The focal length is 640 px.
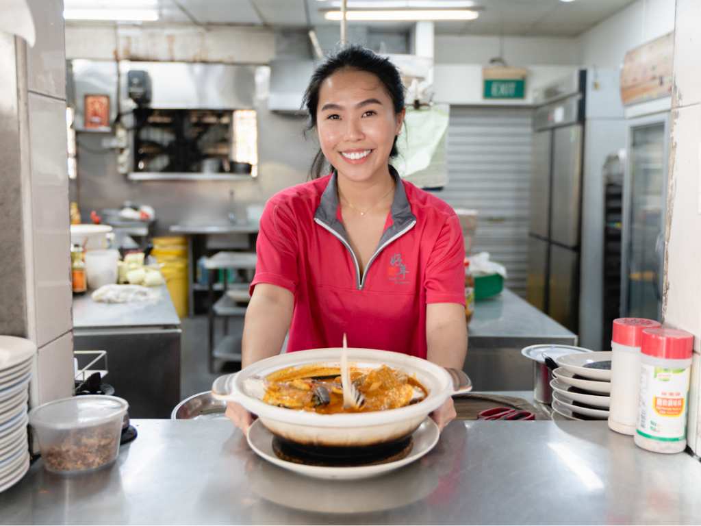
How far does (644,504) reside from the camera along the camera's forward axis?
1.01 metres

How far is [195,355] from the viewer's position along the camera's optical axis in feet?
19.6

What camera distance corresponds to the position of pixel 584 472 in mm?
1104

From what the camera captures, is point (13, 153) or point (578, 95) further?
point (578, 95)

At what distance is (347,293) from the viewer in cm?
201

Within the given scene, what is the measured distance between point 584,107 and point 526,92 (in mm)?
2156

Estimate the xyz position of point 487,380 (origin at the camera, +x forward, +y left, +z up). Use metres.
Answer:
(3.09, -0.66, -0.57)

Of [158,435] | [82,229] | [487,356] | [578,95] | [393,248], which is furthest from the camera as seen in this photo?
[578,95]

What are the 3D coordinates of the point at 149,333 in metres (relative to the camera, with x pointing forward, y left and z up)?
(3.06, 0.96, -0.34)

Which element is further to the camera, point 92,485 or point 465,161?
point 465,161

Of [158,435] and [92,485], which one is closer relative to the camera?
[92,485]

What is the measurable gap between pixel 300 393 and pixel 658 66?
476cm

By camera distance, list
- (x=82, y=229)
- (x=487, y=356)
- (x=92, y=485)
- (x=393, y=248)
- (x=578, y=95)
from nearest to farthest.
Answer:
(x=92, y=485) → (x=393, y=248) → (x=487, y=356) → (x=82, y=229) → (x=578, y=95)

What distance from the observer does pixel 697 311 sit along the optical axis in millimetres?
1197

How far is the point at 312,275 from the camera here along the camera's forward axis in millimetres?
2025

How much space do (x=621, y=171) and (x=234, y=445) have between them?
5.25 m

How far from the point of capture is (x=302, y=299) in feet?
6.70

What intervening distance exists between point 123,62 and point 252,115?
5.41 feet

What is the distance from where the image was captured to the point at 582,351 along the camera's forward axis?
2.01m

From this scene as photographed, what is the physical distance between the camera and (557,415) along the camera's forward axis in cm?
161

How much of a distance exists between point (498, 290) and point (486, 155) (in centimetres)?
443

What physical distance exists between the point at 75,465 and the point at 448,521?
0.63m

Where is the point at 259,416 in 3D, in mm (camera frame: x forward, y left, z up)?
(1036, 147, -249)
